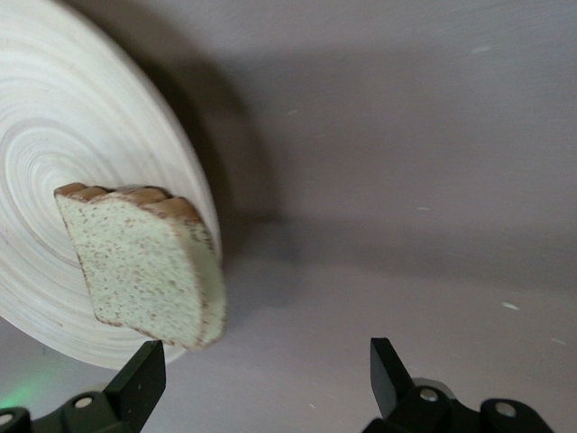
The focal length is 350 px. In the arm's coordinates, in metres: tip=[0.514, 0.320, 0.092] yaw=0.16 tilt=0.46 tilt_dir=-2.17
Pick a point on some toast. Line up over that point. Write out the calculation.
Toast: at (144, 271)
Spot straight below the gripper: (315, 250)
Gap right in the picture: about -0.104 m
Gap up in the picture: about -0.006 m
Picture right, in the arm's axes = (cos(yaw), sin(yaw)) = (cos(0.16), sin(0.16)) = (0.987, 0.159)
Picture up, in the arm's axes = (-sin(yaw), cos(yaw)) = (-0.159, 0.987)
Move = gap right * picture right + gap up * picture up = -0.104 * (0.987, 0.159) + (-0.006) * (-0.159, 0.987) = (-0.102, -0.022) m
New position = tip + move = (0.514, 0.320) + (-0.102, -0.022) = (0.412, 0.298) m
Length of the move = sqrt((-0.102)^2 + (-0.022)^2) = 0.104 m
Lined up to begin with (within 0.02 m)? 0.104 >= 0.02, so no
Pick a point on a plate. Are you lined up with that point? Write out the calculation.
Plate: at (53, 163)
Spot straight below the gripper: (315, 250)
Gap right in the picture: about -0.194 m
Gap up in the picture: about 0.053 m
Picture right, in the arm's axes = (cos(yaw), sin(yaw)) = (cos(0.16), sin(0.16)) = (0.987, 0.159)
Picture up, in the arm's axes = (-sin(yaw), cos(yaw)) = (-0.159, 0.987)
Move = gap right * picture right + gap up * picture up = -0.194 * (0.987, 0.159) + 0.053 * (-0.159, 0.987) = (-0.200, 0.021) m
New position = tip + move = (0.514, 0.320) + (-0.200, 0.021) = (0.314, 0.341) m
Length of the move = sqrt((-0.200)^2 + 0.021^2) = 0.201 m
Lined up (within 0.02 m)? 0.201 >= 0.02, so no
